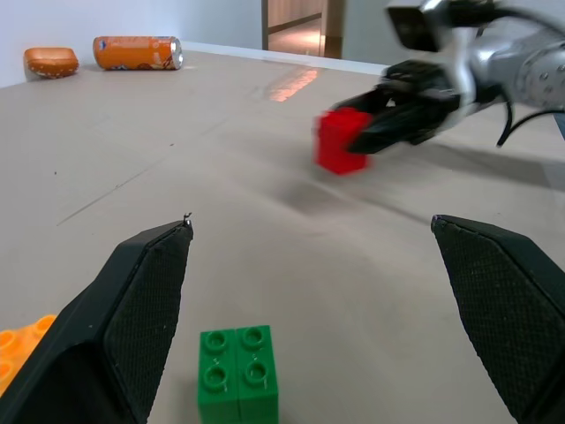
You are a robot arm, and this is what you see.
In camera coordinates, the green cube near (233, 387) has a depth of fourteen centimetres.
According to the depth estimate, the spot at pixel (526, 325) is six centimetres from the camera.
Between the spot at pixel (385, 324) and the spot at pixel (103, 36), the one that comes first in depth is the spot at pixel (385, 324).
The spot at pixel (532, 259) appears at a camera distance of seven centimetres.
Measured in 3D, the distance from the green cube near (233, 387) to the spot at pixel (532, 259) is eleven centimetres.
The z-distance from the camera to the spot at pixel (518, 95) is thirty-one centimetres.
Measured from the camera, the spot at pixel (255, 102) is fifty-one centimetres away.
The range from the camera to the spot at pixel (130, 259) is seven centimetres.
